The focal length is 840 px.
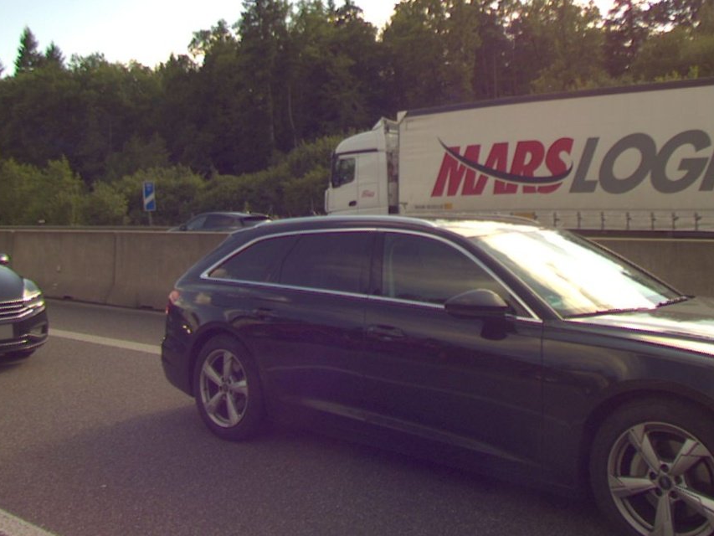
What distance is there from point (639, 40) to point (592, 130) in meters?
47.8

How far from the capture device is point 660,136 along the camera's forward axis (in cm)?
1812

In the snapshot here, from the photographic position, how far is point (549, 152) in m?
19.8

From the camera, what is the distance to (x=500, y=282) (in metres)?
5.38

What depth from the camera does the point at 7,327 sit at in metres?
7.82

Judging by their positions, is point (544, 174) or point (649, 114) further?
point (544, 174)

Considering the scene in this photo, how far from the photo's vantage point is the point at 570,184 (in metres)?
19.5

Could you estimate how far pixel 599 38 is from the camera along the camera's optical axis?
6699 cm

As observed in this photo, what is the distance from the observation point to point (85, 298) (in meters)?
13.9

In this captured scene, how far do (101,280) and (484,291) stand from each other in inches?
389

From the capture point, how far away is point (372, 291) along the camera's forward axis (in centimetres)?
485

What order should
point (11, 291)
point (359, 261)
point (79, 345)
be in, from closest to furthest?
point (359, 261)
point (11, 291)
point (79, 345)

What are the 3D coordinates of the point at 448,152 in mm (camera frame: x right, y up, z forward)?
(2391, 2938, 21720)

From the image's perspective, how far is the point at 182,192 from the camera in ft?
206

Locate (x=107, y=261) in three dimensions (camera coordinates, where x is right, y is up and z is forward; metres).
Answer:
(-4.12, 0.12, 13.78)

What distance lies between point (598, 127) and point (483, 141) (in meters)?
3.05

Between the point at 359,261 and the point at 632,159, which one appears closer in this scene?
the point at 359,261

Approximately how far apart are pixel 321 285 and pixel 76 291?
10203 mm

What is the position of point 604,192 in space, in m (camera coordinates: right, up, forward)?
(5.62, 1.68, 18.98)

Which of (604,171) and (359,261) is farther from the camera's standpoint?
(604,171)

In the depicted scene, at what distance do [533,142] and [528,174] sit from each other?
76cm

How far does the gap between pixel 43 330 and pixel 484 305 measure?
459 centimetres

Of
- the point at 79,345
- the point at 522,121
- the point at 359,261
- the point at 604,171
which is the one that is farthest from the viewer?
the point at 522,121
